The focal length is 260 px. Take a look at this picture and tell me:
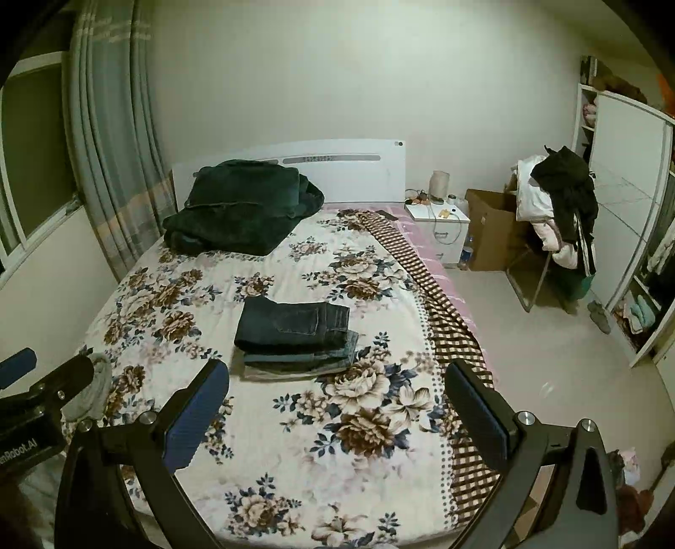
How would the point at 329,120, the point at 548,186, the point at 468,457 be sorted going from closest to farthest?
the point at 468,457, the point at 548,186, the point at 329,120

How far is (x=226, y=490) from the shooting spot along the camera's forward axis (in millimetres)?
451

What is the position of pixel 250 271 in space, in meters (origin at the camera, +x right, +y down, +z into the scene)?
(-0.406, -0.017, 1.163)

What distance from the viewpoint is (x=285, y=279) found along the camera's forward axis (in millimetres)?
1122

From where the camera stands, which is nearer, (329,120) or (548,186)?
(548,186)

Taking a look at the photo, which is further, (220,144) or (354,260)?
(220,144)

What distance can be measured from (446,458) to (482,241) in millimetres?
1680

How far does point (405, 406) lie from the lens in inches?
25.11

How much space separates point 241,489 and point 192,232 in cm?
123.5

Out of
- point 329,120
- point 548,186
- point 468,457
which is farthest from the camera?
point 329,120

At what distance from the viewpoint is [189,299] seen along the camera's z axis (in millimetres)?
1002

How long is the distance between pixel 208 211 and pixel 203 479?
4.214 ft

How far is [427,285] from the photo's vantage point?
41.16 inches

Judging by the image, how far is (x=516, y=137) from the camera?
63.83 inches

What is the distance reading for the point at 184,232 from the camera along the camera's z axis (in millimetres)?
1250

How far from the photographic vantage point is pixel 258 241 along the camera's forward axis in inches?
50.02

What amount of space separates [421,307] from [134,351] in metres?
1.142

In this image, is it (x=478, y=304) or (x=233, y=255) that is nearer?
(x=233, y=255)

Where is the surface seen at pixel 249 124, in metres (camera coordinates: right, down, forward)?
(-0.625, -1.087, 1.568)

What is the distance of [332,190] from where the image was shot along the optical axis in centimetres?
180.8

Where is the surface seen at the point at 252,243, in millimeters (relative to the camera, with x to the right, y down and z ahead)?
(-432, -160, 1266)

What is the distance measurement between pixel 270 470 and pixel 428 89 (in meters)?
2.246

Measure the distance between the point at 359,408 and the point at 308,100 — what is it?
181.8cm
